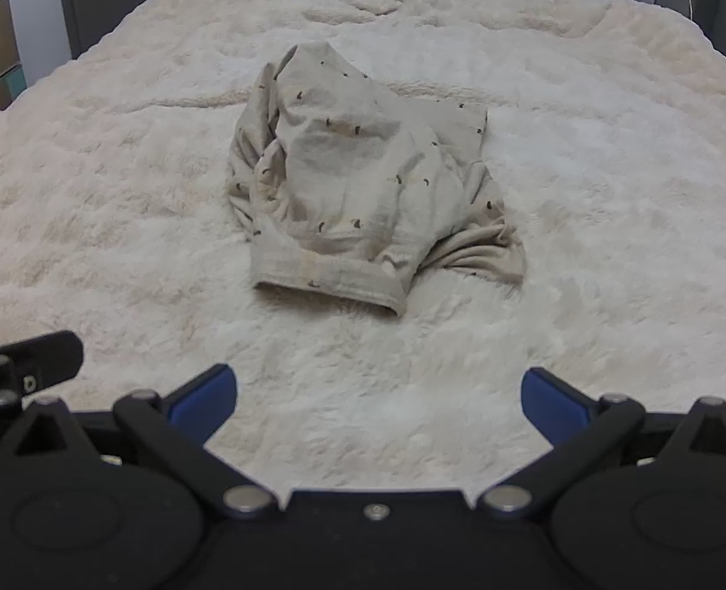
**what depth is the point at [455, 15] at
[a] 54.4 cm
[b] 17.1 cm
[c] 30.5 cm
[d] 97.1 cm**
[d]

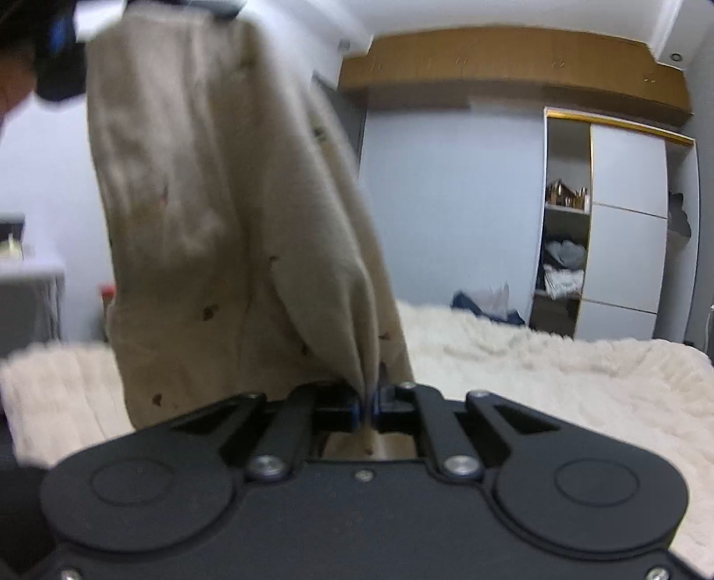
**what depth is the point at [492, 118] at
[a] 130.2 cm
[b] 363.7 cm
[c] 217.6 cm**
[c]

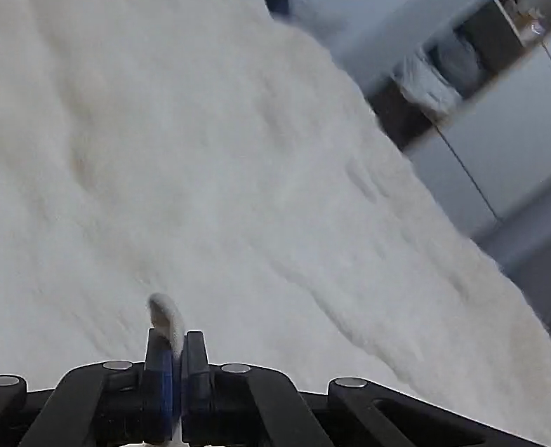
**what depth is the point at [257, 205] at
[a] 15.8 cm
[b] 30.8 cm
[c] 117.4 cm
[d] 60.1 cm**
[d]

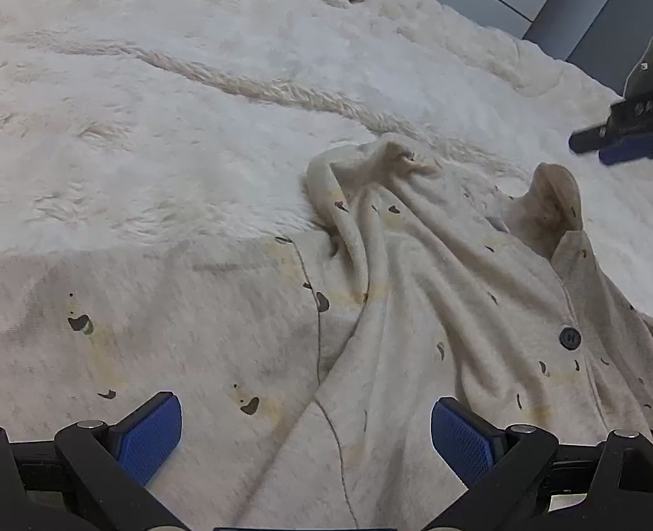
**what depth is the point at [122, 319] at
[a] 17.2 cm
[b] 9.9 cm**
[a]

